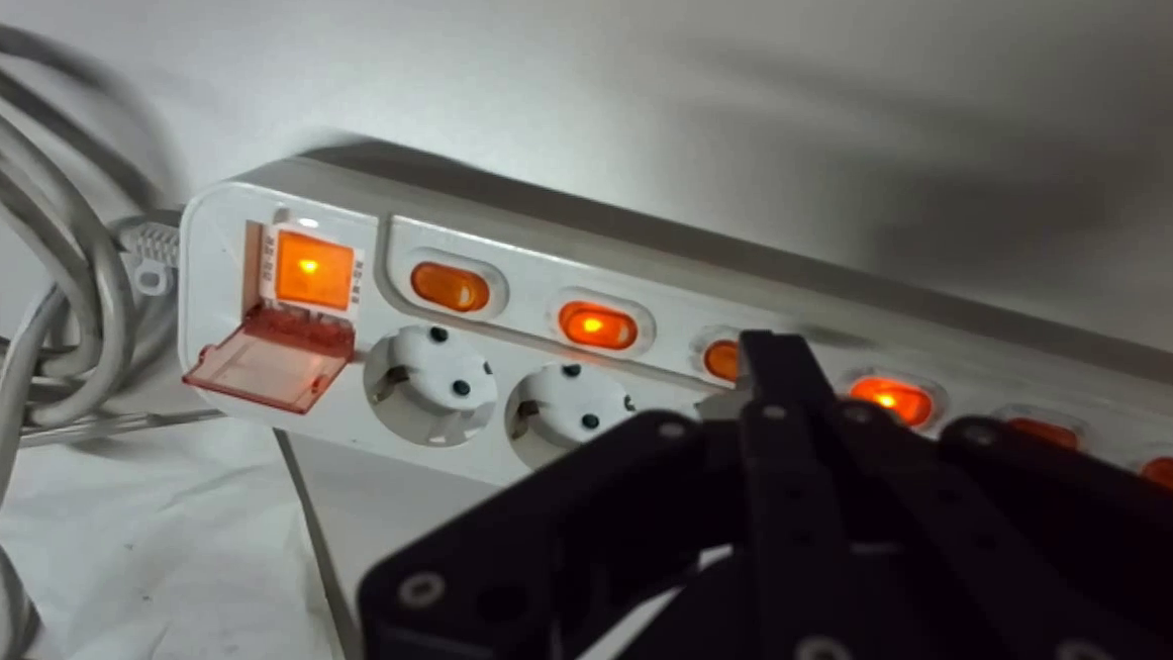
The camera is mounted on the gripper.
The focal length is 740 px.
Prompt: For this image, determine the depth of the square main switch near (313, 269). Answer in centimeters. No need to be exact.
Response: Approx. 21cm

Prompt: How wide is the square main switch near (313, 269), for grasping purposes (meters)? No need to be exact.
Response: Approx. 0.02m

